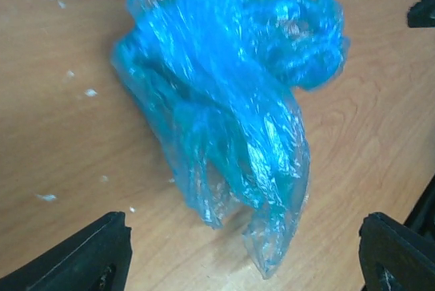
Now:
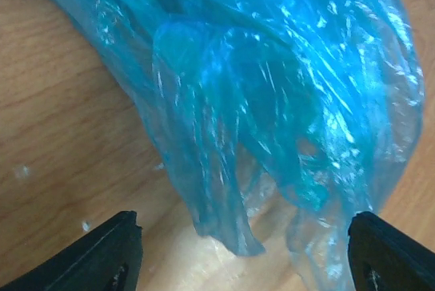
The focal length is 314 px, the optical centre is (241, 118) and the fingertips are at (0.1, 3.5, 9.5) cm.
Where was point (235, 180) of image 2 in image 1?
[204, 176]
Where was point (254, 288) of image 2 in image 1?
[228, 258]
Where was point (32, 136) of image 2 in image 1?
[108, 160]
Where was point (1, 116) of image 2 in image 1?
[95, 149]
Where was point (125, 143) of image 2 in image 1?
[154, 166]
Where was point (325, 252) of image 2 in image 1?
[263, 236]
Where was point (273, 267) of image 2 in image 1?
[240, 248]
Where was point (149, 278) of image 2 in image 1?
[165, 242]
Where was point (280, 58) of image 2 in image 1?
[228, 120]
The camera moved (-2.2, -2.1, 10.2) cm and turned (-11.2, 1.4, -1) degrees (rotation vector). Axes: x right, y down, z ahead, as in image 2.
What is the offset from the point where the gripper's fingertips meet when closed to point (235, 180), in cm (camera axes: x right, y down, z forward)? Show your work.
Same point in image 1: (204, 176)
Lens distortion: small
Without the rotation = (204, 176) rotated by (11.2, -1.4, 1) degrees = (196, 113)
Disparity in y = 113 - 180 = -67 px
Pixels from centre = 113 - 118 = -5 px
Depth = (focal length * move down - pixels from centre * move ahead) / disparity = (314 * (-2.1) - (-5) * 10.2) / (-67) = (-659.4 - (-51)) / (-67) = -608.4 / (-67) = 9.1 cm
Right of the camera = (x - centre x) * depth / focal length = (235 - 241) * 9.1 / 314 = -0.2 cm
Down from the camera = (y - centre y) * depth / focal length = (180 - 118) * 9.1 / 314 = 1.8 cm
Offset = (right, down, depth) - fingertips = (-0.2, 1.8, 9.1) - (0.1, 3.5, 9.5) = (-0.3, -1.7, -0.4) cm
Between the fingers? maybe
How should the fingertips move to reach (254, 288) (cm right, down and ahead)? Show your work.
Same point in image 1: (228, 258)
Lens distortion: small
Without the rotation = (228, 258) rotated by (11.2, -1.4, 1) degrees = (220, 189)
Disparity in y = 189 - 288 = -99 px
Pixels from centre = 189 - 118 = 71 px
Depth = (focal length * move down - pixels from centre * move ahead) / disparity = (314 * (-2.1) - 71 * 10.2) / (-99) = (-659.4 - 724.2) / (-99) = -1383.6 / (-99) = 14.0 cm
Right of the camera = (x - centre x) * depth / focal length = (254 - 241) * 14.0 / 314 = 0.6 cm
Down from the camera = (y - centre y) * depth / focal length = (288 - 118) * 14.0 / 314 = 7.6 cm
Offset = (right, down, depth) - fingertips = (0.6, 7.6, 14.0) - (0.1, 3.5, 9.5) = (0.5, 4.1, 4.5) cm
Between the fingers? no
